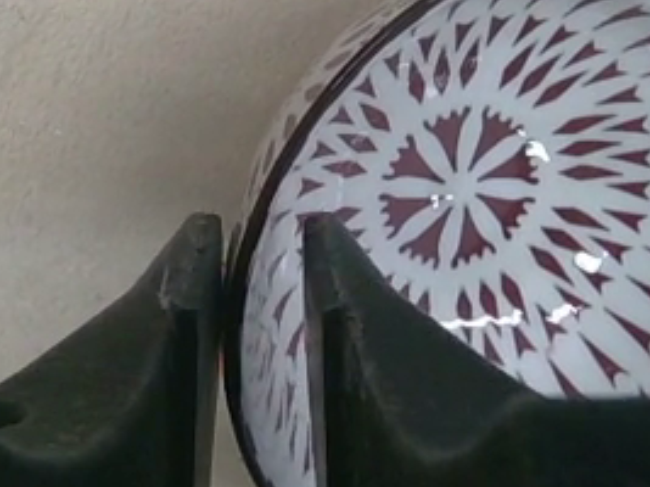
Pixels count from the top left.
Of the pair the spot at pixel [83, 312] and the spot at pixel [492, 412], the one farther out is the spot at pixel [83, 312].
Of the spot at pixel [188, 49] and the spot at pixel [91, 471], the one nearer the lens is the spot at pixel [91, 471].
From the lens, the spot at pixel [213, 101] is about 179 millimetres away.
